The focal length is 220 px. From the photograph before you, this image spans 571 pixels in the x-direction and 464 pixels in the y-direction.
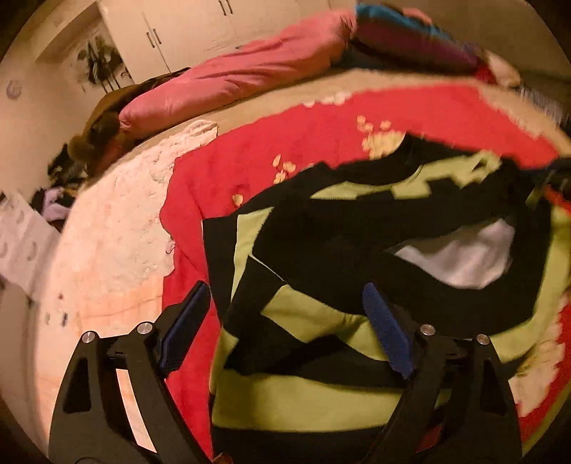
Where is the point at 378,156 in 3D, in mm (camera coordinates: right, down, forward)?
(128, -98, 274)

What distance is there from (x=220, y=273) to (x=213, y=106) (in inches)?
24.07

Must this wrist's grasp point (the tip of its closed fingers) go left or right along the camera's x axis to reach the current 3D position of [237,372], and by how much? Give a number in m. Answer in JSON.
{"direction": "left", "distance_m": 0.032}

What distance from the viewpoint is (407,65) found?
1.675 ft

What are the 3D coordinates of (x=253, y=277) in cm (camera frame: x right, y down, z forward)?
(-2.0, 3.2, 13.6)

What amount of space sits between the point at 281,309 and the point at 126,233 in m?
0.357

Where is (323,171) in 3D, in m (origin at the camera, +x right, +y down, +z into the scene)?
(0.046, -0.069, 0.261)

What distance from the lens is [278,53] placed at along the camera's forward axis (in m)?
0.548

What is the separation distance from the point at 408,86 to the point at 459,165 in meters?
0.401

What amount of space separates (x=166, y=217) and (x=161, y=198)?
123 millimetres

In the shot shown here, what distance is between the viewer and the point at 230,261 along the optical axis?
0.195 m

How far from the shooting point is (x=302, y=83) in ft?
1.924

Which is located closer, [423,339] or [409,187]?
[423,339]

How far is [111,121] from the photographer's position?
578mm

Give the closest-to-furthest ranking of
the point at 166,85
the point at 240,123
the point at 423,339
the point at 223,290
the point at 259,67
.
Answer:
the point at 423,339, the point at 223,290, the point at 240,123, the point at 259,67, the point at 166,85

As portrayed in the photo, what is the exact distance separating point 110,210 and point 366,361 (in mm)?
573

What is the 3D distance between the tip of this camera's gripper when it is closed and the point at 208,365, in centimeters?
11.7

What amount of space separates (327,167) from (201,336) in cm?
23.8

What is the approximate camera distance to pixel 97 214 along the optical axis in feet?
1.374

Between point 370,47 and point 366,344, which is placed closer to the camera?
point 366,344

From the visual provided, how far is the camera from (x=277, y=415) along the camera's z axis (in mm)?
102

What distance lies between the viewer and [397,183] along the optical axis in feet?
0.769

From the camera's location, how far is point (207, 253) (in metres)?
0.211

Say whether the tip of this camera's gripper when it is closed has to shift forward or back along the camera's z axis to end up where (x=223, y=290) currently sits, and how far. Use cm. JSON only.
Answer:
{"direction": "forward", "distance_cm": 5.0}

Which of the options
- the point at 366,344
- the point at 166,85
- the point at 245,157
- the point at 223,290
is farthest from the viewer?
the point at 166,85

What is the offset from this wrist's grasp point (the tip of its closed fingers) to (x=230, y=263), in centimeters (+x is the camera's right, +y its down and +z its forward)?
(-4.9, -0.3, 6.3)
